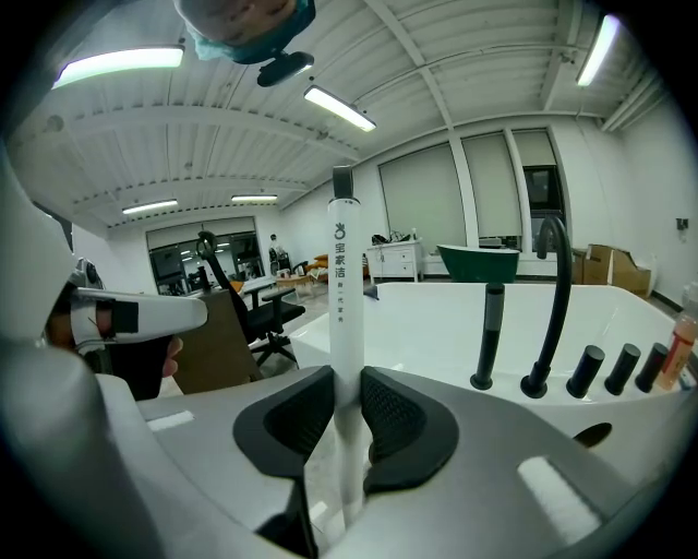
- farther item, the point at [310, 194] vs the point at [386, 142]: the point at [310, 194]
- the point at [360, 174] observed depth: 3.27 m
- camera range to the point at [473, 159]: 1.97 m
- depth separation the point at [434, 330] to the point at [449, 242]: 1.89 m
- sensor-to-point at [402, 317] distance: 0.89 m
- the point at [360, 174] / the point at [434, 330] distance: 3.64 m
